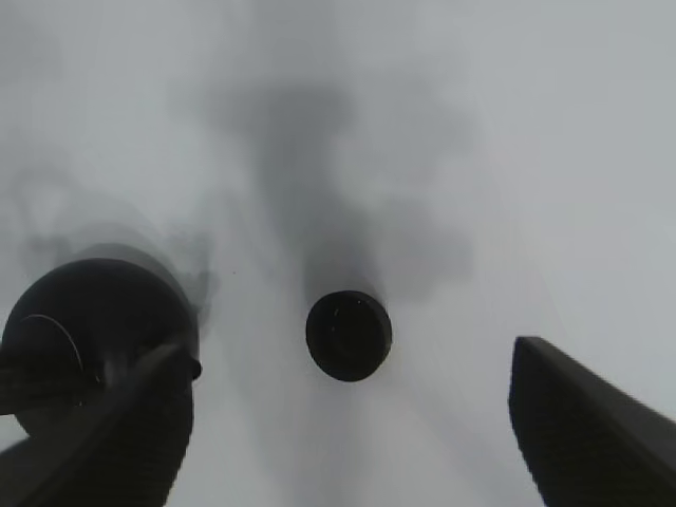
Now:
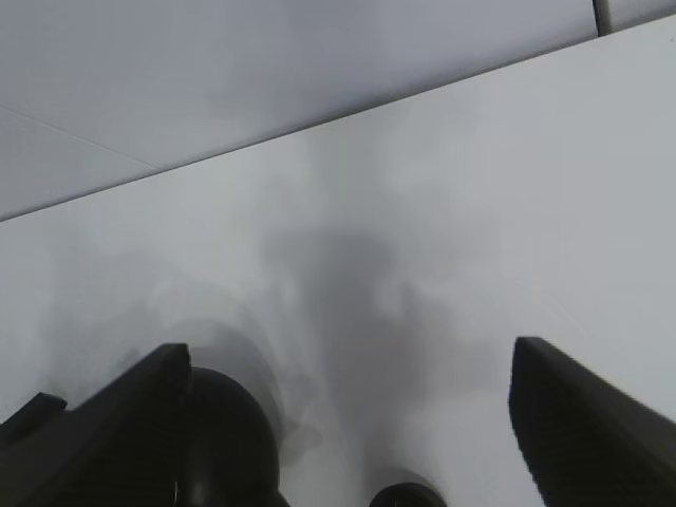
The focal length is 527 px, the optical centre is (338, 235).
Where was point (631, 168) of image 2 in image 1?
out of view
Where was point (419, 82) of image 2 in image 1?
out of view
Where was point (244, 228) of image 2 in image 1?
[161, 33]
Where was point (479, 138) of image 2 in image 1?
out of view
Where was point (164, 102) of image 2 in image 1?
out of view
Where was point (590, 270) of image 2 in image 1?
[552, 61]
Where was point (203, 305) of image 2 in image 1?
[123, 126]
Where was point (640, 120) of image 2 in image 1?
out of view
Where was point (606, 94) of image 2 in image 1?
out of view
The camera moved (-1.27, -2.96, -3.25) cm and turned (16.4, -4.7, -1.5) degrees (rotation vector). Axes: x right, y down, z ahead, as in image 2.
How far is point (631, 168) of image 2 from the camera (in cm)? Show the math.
Match in image 1: out of view, so can't triangulate
Depth: about 34.2 cm
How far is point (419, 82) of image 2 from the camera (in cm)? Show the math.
Match in image 1: out of view, so can't triangulate
Depth: about 44.7 cm
